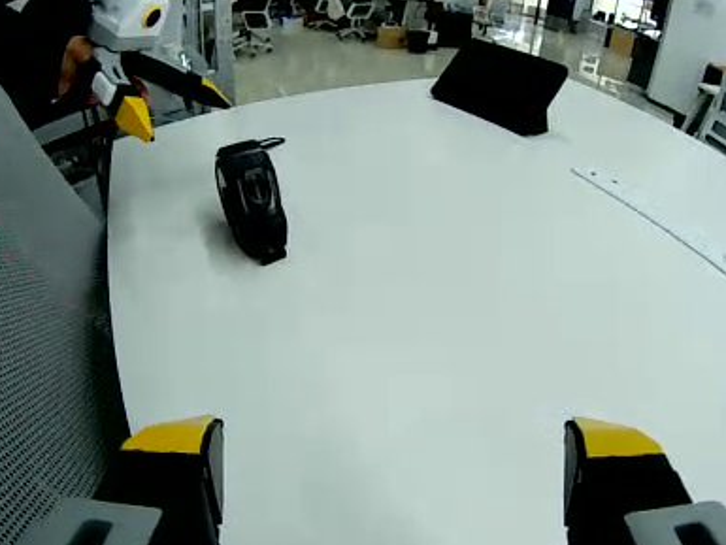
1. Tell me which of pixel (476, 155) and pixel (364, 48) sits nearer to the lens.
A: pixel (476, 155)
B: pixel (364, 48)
A
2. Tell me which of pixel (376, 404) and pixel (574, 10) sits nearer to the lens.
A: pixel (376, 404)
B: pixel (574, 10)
A
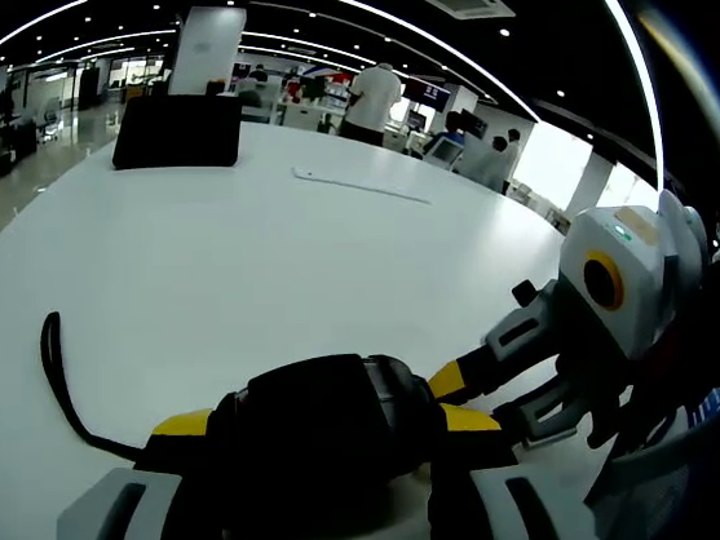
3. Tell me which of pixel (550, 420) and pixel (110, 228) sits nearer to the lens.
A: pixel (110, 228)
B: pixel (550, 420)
B
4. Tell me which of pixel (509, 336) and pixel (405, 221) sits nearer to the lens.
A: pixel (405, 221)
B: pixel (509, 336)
B
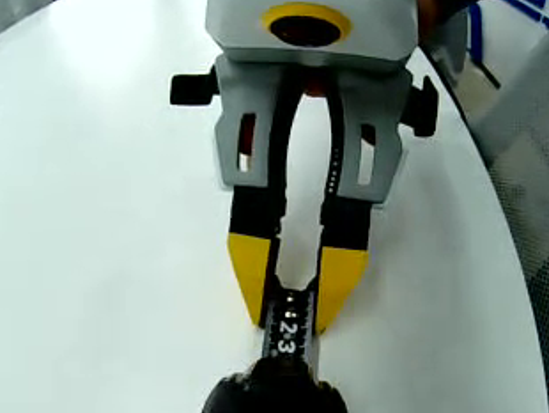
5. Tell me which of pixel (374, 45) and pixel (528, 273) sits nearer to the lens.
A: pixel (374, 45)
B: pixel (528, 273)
A
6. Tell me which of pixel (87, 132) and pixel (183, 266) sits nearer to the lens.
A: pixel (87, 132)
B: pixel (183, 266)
B
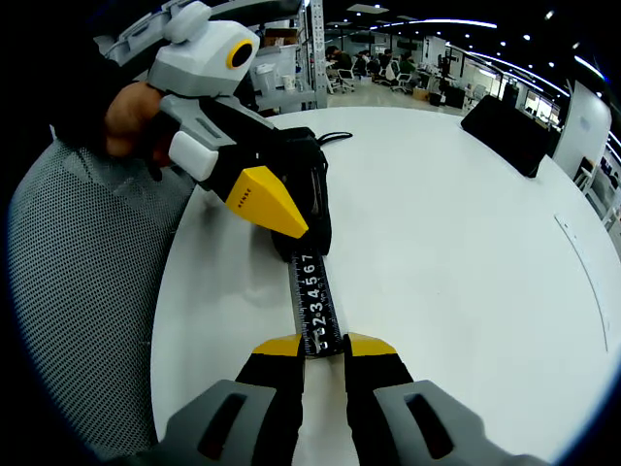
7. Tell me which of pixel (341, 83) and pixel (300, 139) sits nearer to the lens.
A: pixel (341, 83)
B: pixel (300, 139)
B
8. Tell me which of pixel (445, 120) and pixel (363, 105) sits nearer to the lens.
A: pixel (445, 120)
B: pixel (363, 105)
A
